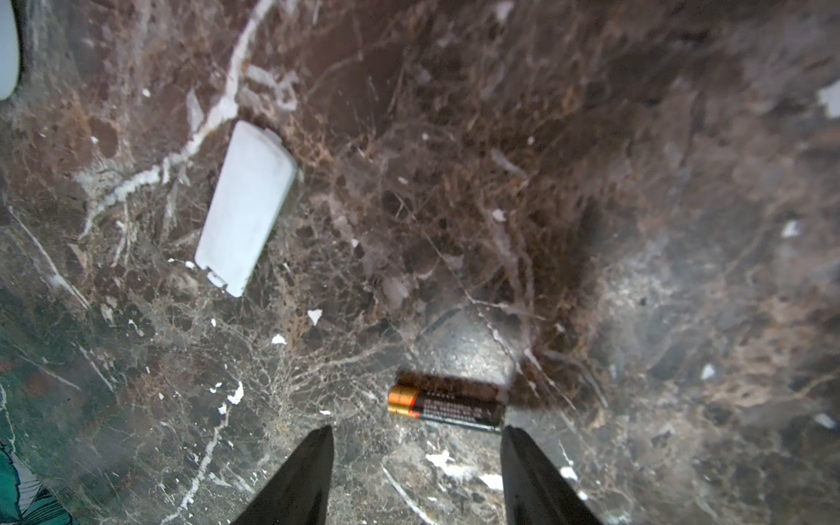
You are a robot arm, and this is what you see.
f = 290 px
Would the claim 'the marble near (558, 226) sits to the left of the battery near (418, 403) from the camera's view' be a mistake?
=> yes
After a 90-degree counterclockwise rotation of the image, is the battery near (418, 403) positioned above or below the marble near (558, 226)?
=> below
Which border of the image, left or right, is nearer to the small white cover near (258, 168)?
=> left
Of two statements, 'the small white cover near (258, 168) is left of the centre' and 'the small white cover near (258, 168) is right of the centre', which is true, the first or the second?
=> the first
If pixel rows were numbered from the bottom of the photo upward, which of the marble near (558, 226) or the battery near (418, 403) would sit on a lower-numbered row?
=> the battery
